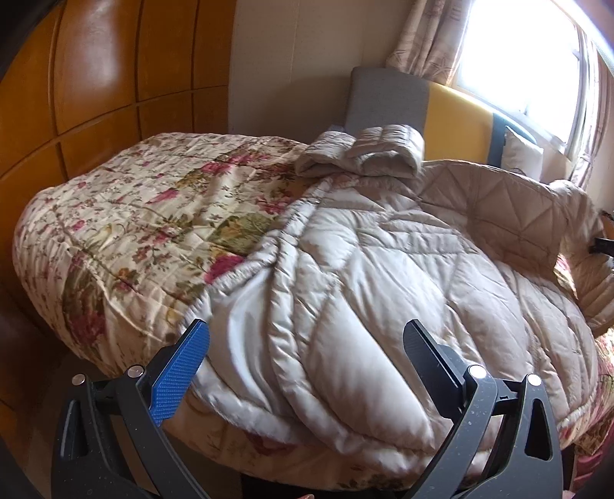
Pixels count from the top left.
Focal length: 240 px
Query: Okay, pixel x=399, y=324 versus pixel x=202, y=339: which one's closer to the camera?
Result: Pixel x=202, y=339
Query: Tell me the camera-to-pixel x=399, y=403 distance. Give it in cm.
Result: 10.0cm
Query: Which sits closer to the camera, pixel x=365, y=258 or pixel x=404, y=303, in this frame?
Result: Pixel x=404, y=303
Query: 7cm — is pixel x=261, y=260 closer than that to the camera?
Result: No
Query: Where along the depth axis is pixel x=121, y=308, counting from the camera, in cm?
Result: 16.6cm
